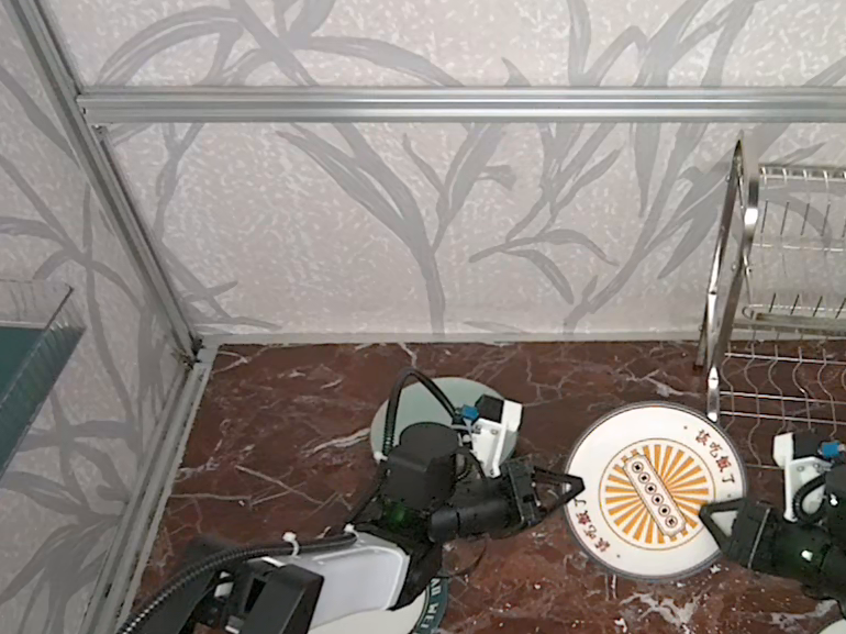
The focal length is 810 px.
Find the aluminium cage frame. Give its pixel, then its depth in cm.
(95, 107), 96.1 cm
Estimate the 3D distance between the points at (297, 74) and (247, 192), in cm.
19.0
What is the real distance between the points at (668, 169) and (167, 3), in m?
0.622
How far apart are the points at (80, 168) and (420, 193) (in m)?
0.418
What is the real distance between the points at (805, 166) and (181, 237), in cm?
85.7
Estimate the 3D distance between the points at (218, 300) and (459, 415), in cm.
56.4
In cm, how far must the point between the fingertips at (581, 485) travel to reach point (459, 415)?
15.4
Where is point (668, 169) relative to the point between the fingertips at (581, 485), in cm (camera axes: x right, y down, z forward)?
12.4, -40.0, 18.0
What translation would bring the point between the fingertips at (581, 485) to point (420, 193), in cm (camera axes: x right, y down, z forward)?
-20.7, -37.4, 20.1
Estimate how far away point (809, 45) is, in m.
0.943
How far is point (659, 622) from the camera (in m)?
0.950
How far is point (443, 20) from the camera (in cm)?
91.4
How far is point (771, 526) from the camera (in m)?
0.767
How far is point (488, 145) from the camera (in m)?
1.035
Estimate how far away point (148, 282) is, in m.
1.139
